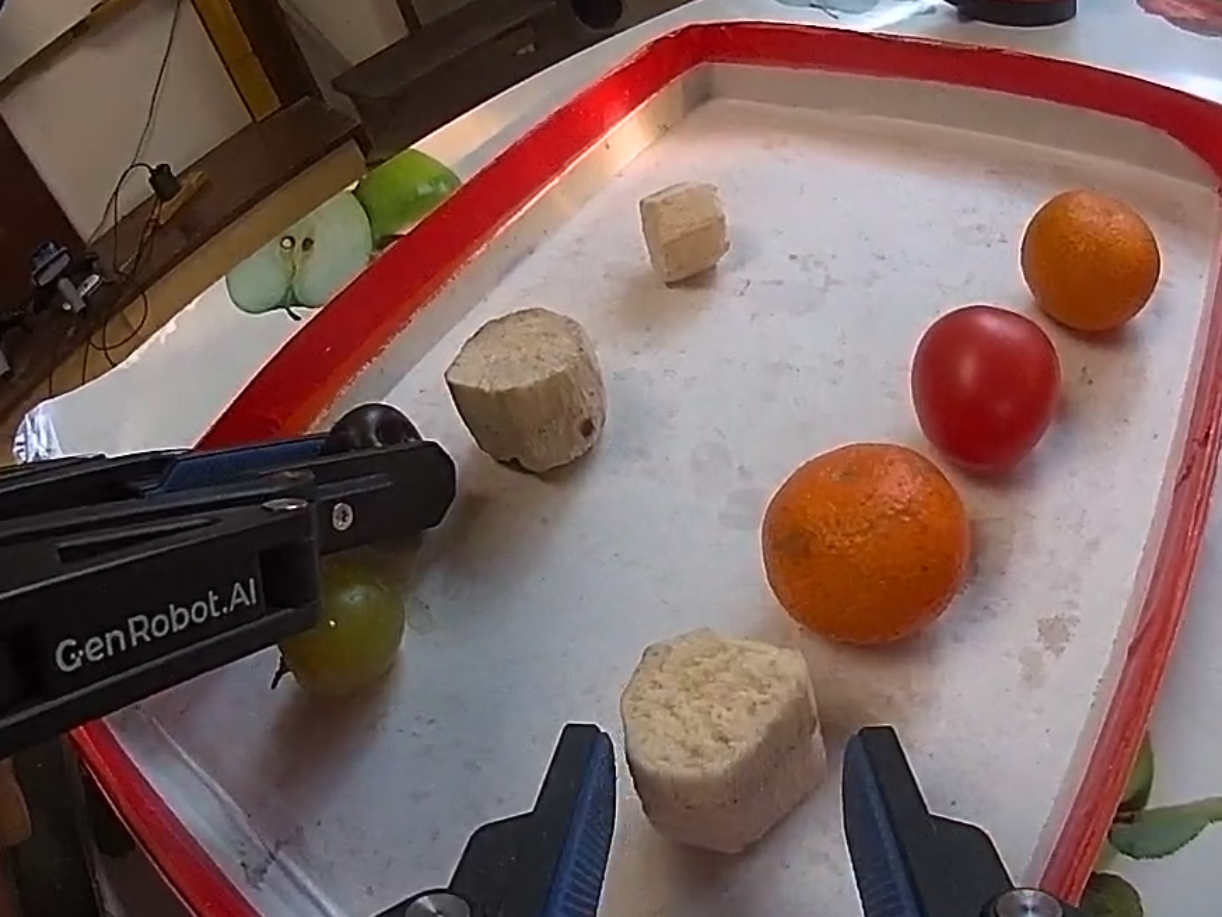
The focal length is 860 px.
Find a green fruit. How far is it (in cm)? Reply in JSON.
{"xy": [343, 630], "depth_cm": 15.6}
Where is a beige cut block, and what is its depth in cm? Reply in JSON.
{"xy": [721, 742], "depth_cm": 11.9}
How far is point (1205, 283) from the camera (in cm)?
19.8
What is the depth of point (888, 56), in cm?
25.3
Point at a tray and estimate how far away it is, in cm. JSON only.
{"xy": [1201, 434], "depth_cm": 14.9}
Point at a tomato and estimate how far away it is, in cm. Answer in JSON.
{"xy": [984, 388], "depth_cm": 15.9}
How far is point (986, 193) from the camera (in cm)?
23.1
